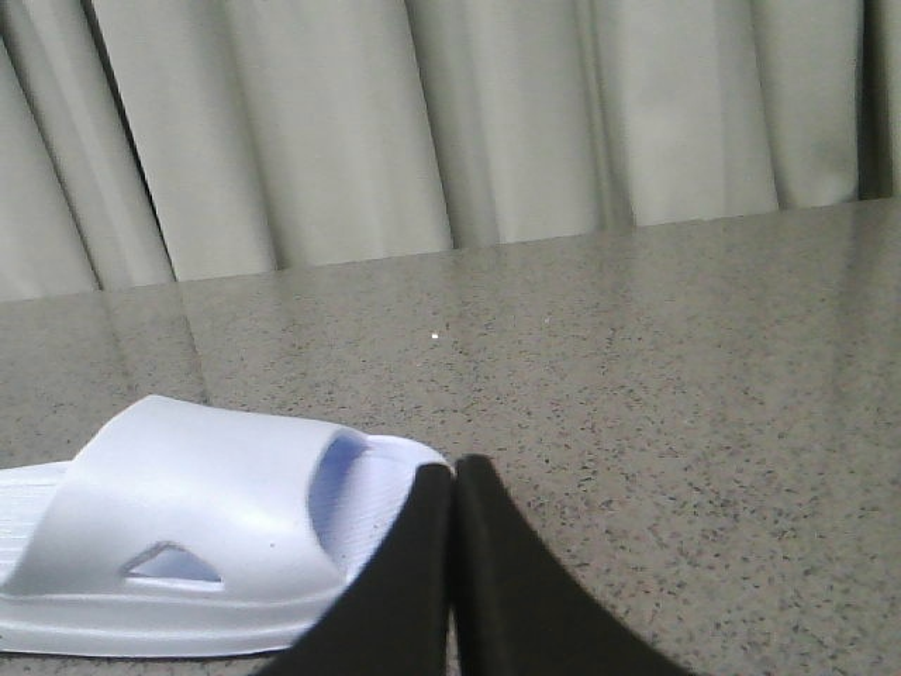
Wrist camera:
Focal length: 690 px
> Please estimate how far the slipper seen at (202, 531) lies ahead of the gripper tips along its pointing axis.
Estimated 8.2 cm.
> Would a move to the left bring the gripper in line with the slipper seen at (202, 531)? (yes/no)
yes
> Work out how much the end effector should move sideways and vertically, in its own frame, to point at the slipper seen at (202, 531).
It's 7.8 cm to the left and 6.6 cm down.
